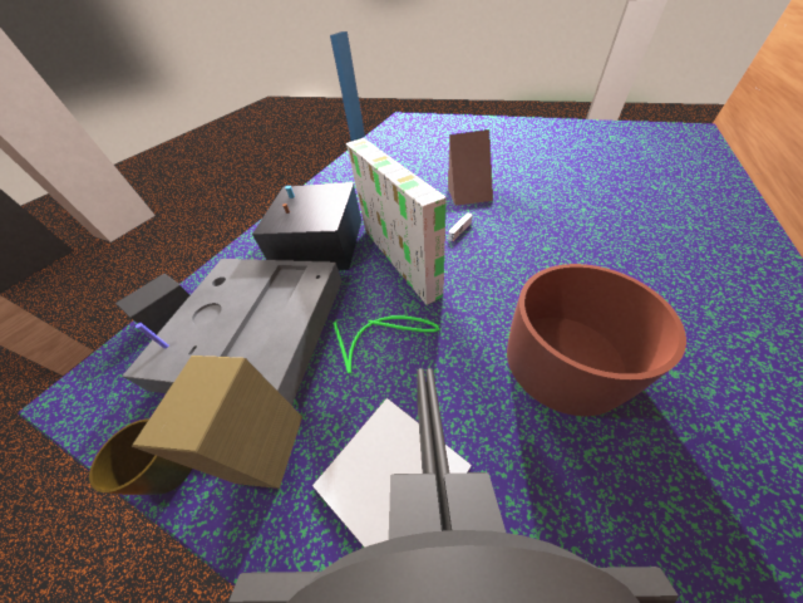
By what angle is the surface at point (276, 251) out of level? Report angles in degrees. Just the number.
90

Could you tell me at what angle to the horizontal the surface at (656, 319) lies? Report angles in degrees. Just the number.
90

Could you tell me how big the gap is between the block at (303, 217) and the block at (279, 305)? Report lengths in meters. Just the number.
0.01

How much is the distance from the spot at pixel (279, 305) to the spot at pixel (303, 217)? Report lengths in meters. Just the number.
0.12

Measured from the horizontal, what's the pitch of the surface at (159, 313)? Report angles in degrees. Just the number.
90

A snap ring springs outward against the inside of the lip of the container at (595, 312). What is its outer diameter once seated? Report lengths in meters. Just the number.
0.10

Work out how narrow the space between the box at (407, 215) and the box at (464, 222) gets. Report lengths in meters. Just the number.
0.06

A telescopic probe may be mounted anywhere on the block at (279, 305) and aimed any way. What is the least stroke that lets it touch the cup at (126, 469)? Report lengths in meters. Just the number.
0.03

